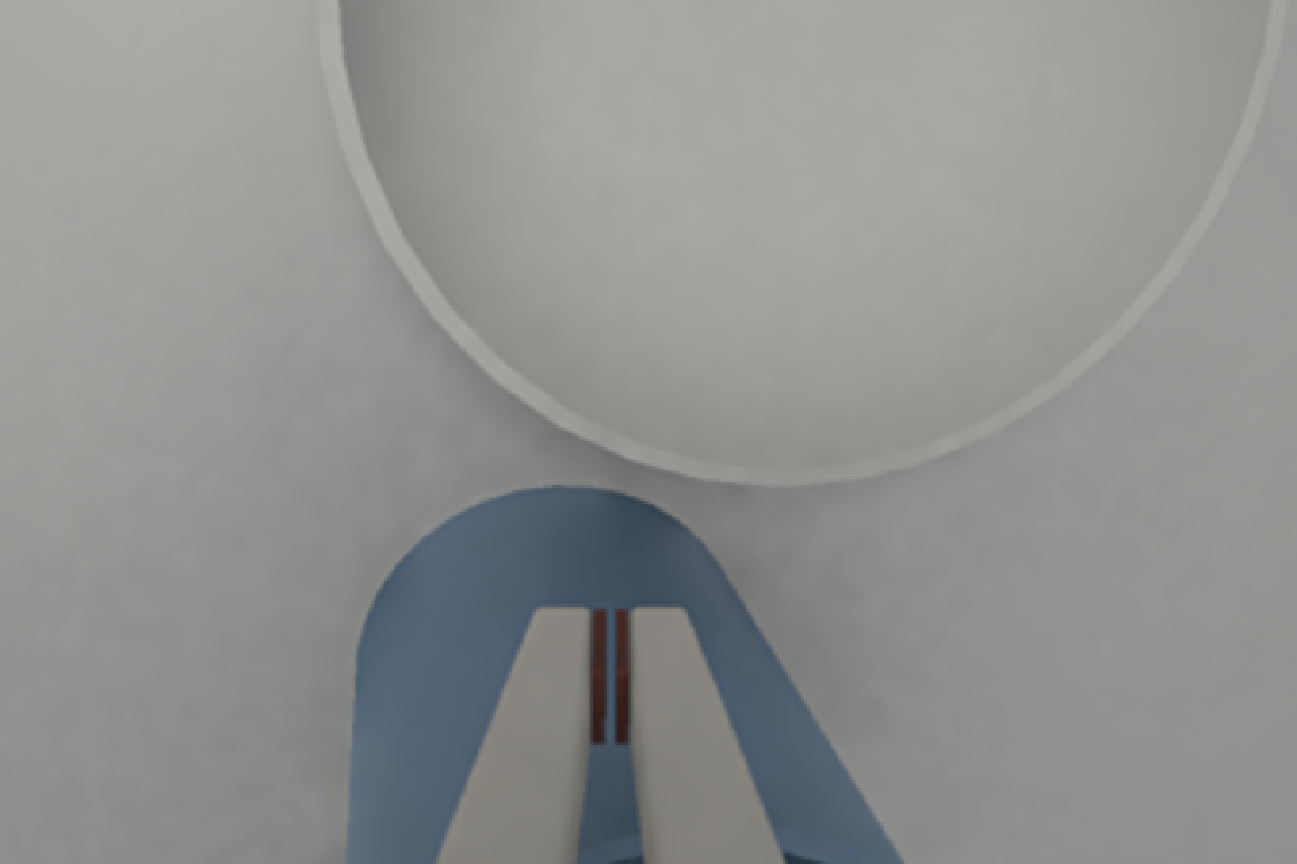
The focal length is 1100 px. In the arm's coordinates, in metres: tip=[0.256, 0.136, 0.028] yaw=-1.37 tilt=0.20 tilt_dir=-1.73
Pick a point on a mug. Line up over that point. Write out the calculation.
Mug: at (445, 708)
Where the gripper would land: (528, 414)
Gap right in the picture: about -0.020 m
Gap up in the picture: about -0.023 m
Picture right, in the arm's axes = (cos(yaw), sin(yaw)) = (cos(-1.37), sin(-1.37)) = (0.199, -0.980)
Picture up, in the arm's axes = (-sin(yaw), cos(yaw)) = (0.980, 0.199)
Move = gap right * picture right + gap up * picture up = -0.020 * (0.199, -0.980) + (-0.023) * (0.980, 0.199) = (-0.027, 0.015) m
Goal = tip + move = (0.256, 0.136) + (-0.027, 0.015) = (0.229, 0.151) m
Distance to move = sqrt((-0.027)^2 + 0.015^2) = 0.031 m
Lined up already (within 0.02 m)? 0.031 >= 0.02, so no
